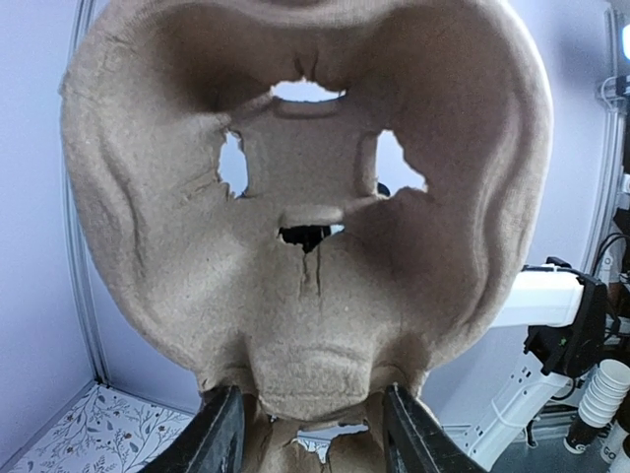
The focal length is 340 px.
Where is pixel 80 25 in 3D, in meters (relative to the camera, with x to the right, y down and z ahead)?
(-0.473, -0.421, 0.481)

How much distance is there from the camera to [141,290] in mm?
72

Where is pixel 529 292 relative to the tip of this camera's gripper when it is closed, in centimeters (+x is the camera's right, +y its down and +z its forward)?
(19.5, 0.3, 16.2)

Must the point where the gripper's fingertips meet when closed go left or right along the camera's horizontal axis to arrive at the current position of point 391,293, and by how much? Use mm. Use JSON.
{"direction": "right", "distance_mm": 21}

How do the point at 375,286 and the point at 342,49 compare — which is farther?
the point at 375,286

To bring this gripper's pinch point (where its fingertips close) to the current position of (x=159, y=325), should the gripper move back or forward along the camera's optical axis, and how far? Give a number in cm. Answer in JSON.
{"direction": "back", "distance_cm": 1.8}

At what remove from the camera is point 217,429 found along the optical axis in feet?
0.226

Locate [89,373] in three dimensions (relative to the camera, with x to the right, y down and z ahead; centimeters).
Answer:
(-54.4, 34.7, 64.4)

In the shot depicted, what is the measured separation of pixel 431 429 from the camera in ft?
0.215

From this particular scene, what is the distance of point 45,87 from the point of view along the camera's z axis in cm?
45.5

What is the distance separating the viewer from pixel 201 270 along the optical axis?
0.086 meters

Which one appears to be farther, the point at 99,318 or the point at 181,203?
the point at 99,318

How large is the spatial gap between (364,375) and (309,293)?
0.027 meters

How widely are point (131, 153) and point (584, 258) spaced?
69.8cm

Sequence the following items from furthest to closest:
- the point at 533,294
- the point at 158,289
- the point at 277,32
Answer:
the point at 533,294
the point at 158,289
the point at 277,32

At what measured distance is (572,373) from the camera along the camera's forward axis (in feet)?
0.899

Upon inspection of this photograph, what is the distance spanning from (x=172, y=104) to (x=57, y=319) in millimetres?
734

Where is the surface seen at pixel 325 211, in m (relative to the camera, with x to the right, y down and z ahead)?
(0.004, -0.006, 0.096)

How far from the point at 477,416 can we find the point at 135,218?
2.569 feet

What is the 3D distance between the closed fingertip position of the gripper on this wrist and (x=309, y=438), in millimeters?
610

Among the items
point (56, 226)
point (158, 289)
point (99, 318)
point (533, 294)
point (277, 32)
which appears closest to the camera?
point (277, 32)

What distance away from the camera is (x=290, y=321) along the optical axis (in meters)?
0.085

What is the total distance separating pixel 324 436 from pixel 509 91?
69.8 cm

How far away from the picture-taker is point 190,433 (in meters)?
0.065

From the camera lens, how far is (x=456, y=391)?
59.1 cm

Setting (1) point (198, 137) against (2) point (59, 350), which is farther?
(2) point (59, 350)

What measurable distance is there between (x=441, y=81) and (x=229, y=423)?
0.098m
